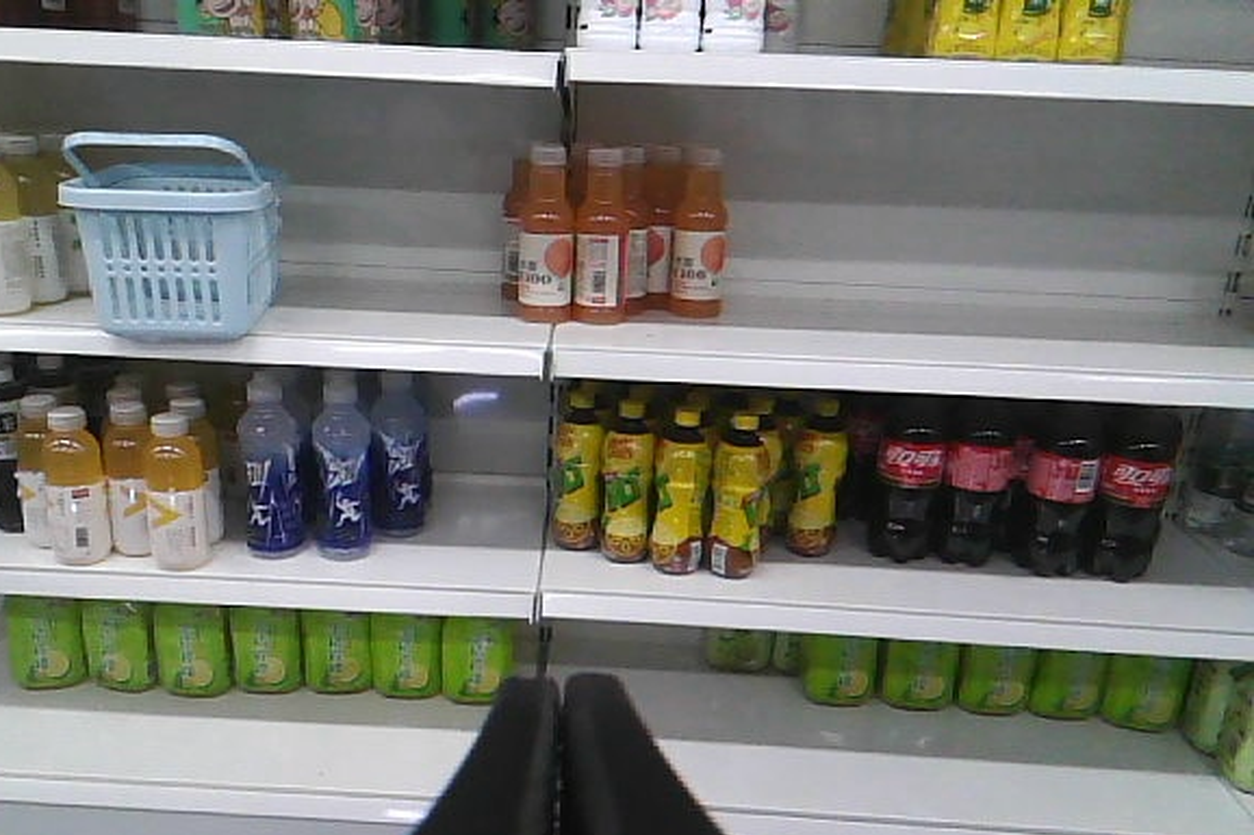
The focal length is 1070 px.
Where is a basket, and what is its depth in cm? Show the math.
Position in the image: (181, 239)
Edges: (81, 236), (276, 236)
Apparent size = 276 - 81 = 195 px
Actual size ~ 20.6 cm
Depth = focal length * actual size / apparent size = 1070 * 20.6 / 195 = 113.0 cm
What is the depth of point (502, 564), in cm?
133.8
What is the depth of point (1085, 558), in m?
1.357
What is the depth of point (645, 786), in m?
0.092
